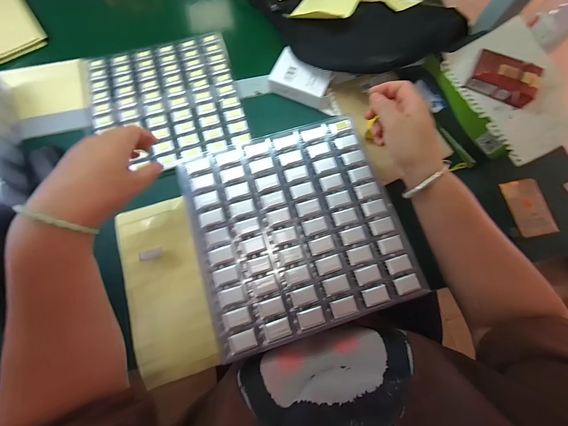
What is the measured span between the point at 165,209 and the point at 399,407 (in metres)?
0.386

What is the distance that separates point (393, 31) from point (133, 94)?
1.516 feet

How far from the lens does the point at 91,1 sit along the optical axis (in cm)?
53.3

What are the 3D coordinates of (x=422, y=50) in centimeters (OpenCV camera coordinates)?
(23.1, -27.1, 43.4)

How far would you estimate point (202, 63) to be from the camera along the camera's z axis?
1.566 feet

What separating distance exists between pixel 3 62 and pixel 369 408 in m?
0.764

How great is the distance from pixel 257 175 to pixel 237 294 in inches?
6.33

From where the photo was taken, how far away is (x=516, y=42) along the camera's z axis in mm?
384

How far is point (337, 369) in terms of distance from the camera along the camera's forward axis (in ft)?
0.934

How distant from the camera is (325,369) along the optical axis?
0.289 metres

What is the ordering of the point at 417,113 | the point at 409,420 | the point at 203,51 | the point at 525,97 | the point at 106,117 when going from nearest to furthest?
the point at 409,420, the point at 417,113, the point at 525,97, the point at 106,117, the point at 203,51

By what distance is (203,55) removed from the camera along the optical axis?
0.482 m

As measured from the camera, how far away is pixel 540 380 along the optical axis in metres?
0.224

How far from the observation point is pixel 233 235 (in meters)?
0.345

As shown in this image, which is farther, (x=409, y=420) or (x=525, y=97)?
(x=525, y=97)

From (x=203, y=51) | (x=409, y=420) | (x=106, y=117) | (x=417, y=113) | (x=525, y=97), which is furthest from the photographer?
(x=203, y=51)

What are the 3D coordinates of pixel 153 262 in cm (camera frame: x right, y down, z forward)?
(-19.3, 7.3, 38.6)

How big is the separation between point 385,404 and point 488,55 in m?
0.474

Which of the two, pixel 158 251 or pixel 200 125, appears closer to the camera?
pixel 158 251

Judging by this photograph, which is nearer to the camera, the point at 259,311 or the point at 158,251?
the point at 259,311

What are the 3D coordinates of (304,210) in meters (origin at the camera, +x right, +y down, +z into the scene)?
(0.027, -0.004, 0.351)

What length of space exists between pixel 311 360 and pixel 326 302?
2.65 inches

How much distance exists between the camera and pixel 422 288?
12.70 inches
